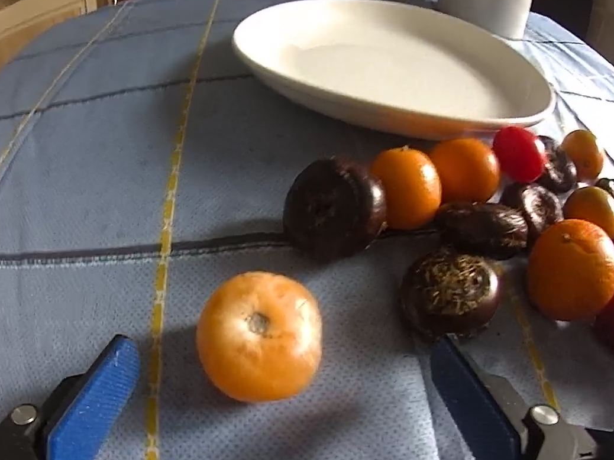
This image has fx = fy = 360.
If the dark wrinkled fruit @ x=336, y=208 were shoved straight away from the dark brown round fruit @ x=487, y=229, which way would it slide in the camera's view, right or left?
left
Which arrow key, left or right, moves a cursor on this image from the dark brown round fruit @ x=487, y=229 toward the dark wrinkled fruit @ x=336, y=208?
left
